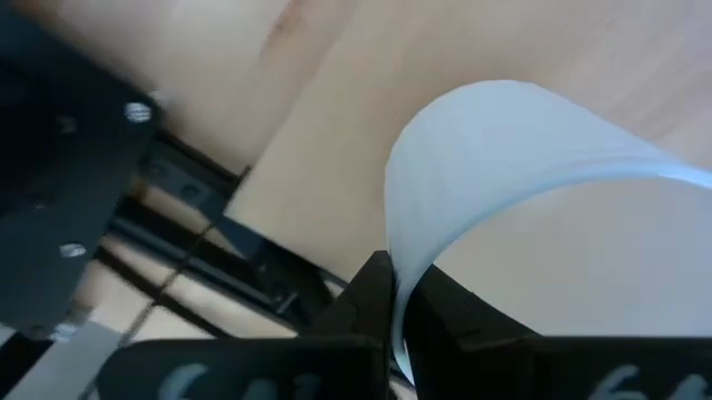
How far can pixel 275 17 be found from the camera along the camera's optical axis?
18.4 cm

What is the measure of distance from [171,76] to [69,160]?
0.233 ft

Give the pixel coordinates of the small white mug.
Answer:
[523, 156]

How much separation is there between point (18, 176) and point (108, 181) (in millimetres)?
38

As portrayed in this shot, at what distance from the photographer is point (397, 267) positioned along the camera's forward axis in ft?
0.301

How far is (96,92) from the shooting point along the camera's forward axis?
0.180 m

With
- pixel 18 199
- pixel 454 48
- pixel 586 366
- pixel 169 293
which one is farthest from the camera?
pixel 169 293

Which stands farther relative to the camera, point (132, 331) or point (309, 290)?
point (132, 331)

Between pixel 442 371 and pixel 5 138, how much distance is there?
203mm

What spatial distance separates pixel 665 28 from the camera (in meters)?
0.152

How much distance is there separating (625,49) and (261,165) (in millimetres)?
176

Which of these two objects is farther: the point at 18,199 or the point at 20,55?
the point at 18,199

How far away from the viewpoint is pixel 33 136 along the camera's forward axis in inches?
6.72

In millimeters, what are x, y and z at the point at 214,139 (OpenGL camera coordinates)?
(-88, 39, -218)

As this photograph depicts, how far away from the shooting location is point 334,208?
0.200m

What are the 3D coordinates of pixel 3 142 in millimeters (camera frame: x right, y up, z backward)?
(-156, 27, -157)

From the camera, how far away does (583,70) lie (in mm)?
160

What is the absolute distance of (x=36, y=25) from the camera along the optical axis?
167 millimetres
